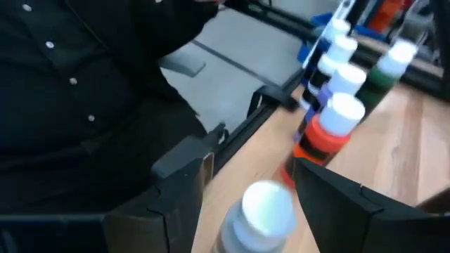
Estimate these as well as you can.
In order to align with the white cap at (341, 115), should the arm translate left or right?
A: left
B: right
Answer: B: right
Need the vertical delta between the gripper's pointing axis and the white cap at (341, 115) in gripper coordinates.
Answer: up by 6 mm
